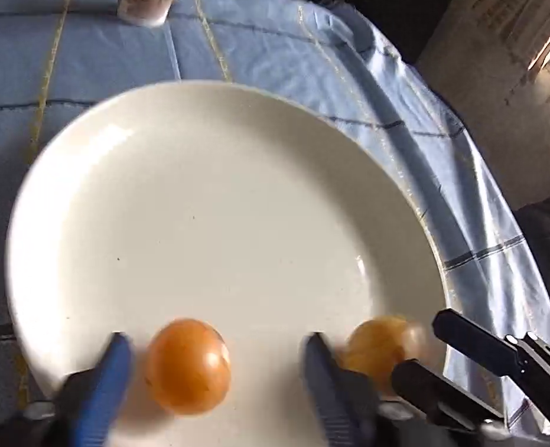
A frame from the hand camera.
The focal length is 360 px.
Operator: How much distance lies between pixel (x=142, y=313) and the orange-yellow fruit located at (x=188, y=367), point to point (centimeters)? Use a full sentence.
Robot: A string stretched from pixel (x=142, y=313) to the orange-yellow fruit located at (x=188, y=367) would measure 5.4 centimeters.
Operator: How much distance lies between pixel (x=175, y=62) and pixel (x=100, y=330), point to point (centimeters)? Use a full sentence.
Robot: A string stretched from pixel (x=175, y=62) to pixel (x=100, y=330) would measure 24.9 centimeters.
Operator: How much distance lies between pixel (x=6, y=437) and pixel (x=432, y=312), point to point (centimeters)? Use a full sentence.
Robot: A string stretched from pixel (x=6, y=437) to pixel (x=432, y=312) would measure 23.4 centimeters.
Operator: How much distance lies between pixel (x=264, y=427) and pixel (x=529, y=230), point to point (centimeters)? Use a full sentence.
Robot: A string stretched from pixel (x=264, y=427) to pixel (x=529, y=230) would measure 123.9 centimeters.
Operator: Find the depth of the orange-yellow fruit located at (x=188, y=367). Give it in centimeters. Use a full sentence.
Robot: Relative to the camera, the orange-yellow fruit located at (x=188, y=367) sits at a depth of 12.2 centimeters.
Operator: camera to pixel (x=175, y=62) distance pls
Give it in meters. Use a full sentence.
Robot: The range from the camera to pixel (x=175, y=62) is 0.298 meters.
